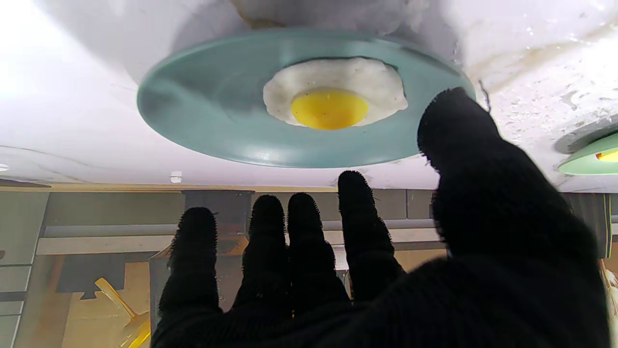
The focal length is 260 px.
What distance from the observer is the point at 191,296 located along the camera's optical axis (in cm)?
10.3

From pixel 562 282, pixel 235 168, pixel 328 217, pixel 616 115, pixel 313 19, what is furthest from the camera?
pixel 328 217

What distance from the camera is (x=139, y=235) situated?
1.440 ft

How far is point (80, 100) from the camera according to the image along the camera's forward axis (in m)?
0.163

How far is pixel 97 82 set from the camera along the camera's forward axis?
5.67 inches

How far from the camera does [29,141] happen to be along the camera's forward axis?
0.238 m

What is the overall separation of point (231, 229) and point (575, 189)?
659mm

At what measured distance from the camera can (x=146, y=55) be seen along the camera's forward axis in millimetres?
122

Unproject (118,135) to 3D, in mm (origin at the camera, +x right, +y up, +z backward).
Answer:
(-165, 32, -224)

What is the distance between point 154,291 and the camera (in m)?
0.423

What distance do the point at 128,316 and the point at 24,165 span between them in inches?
10.19

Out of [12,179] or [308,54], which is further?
[12,179]

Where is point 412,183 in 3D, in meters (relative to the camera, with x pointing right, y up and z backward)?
(0.178, -0.019, -0.466)

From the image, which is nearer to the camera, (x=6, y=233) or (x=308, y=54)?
(x=308, y=54)

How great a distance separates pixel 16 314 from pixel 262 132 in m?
0.489

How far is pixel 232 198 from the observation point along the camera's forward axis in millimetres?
487

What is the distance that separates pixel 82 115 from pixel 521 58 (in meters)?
0.269
